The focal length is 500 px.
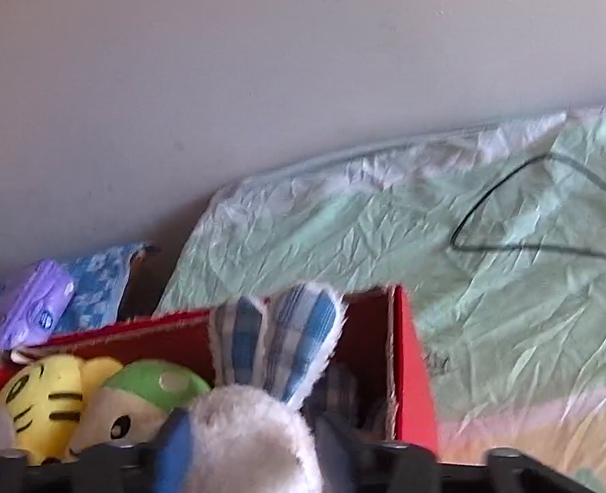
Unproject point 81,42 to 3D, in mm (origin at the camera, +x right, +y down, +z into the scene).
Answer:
(-274, -268, 575)

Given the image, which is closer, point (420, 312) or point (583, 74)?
point (420, 312)

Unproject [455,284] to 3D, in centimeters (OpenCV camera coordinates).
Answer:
(12.5, 2.9, 40.6)

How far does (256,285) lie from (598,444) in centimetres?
33.9

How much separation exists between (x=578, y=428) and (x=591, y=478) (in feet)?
0.119

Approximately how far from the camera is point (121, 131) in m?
0.657

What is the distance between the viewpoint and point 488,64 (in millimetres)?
520

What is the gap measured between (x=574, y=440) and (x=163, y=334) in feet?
0.852

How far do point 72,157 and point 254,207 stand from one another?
1.008ft

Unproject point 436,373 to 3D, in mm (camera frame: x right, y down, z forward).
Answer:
(96, 88, 348)

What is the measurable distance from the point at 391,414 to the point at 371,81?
1.492 ft

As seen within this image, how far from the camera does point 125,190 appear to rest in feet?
2.367

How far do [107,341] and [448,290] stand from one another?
26.3 cm

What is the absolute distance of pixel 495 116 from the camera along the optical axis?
21.78 inches

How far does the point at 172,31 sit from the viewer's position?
55.6 cm

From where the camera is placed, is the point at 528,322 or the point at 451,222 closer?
the point at 528,322

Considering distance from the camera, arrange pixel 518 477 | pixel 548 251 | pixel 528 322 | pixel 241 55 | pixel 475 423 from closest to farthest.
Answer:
pixel 518 477, pixel 475 423, pixel 528 322, pixel 548 251, pixel 241 55

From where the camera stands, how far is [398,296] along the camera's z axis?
239 millimetres

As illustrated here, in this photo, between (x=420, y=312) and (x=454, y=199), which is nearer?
(x=420, y=312)

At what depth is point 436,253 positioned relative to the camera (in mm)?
441

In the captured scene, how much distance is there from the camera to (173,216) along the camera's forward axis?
0.737 m

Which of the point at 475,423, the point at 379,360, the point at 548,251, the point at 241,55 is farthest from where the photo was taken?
the point at 241,55

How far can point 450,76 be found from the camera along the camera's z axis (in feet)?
1.763
